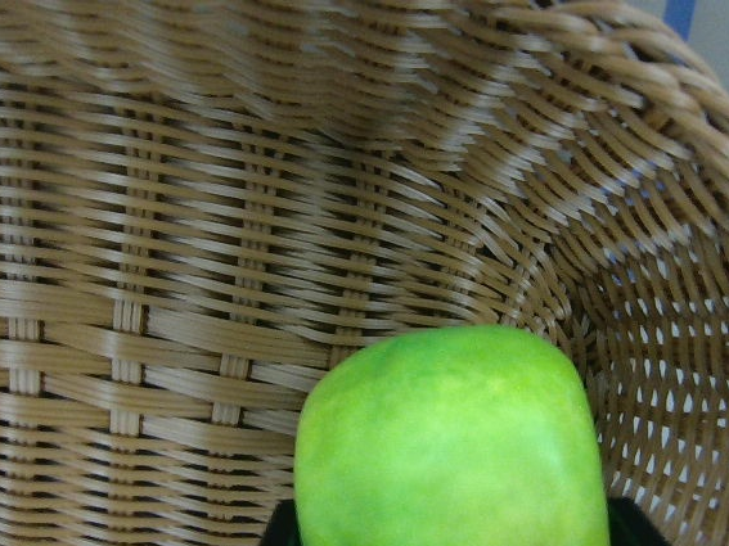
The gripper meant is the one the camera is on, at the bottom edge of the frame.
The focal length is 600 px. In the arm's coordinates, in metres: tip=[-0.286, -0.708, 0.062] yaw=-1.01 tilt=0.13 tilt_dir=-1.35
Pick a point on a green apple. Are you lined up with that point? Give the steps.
Green apple: pixel (450, 497)
Spot straight below the gripper: (452, 523)
Error right in the image ≈ -0.006 m
Error up in the image ≈ 0.021 m
Image right, in the arm's axes = (cos(yaw), sin(yaw)) = (cos(-1.01), sin(-1.01)) = (0.532, -0.847)
Image up, in the arm's axes = (-sin(yaw), cos(yaw)) = (0.847, 0.532)
Move = error right * image right + error up * image up = -0.006 * (0.532, -0.847) + 0.021 * (0.847, 0.532) = (0.015, 0.016) m
New position = tip + move = (-0.286, -0.708) + (0.015, 0.016) = (-0.271, -0.692) m
Distance to move = sqrt(0.015^2 + 0.016^2) = 0.022 m
Lined up (within 0.02 m)? 0.022 >= 0.02, so no
